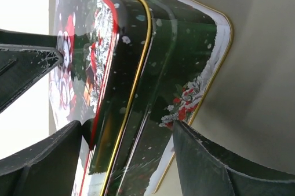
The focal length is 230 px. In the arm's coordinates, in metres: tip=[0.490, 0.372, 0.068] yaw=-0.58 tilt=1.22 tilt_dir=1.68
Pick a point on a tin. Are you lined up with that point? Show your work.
Tin: pixel (138, 69)
Where the gripper would land if lowered vertically: (173, 119)
Gap right in the picture ≈ 0.044 m, ignoring height (the point only appears left of the landing spot because of the viewpoint)
Gap up in the picture ≈ 0.033 m
Picture right, in the arm's axes = (cos(yaw), sin(yaw)) = (cos(-0.58), sin(-0.58)) = (0.836, -0.548)
Picture up, in the arm's axes = (-sin(yaw), cos(yaw)) = (0.548, 0.836)
Move = gap right × picture right + gap up × picture up = 0.044 × (0.836, -0.548) + 0.033 × (0.548, 0.836) = (0.055, 0.003) m
New position = tip + move = (0.490, 0.372) + (0.055, 0.003) = (0.545, 0.375) m
Length of the move = √(0.055² + 0.003²) = 0.055 m
Lined up (within 0.02 m)? 0.055 ≥ 0.02, so no
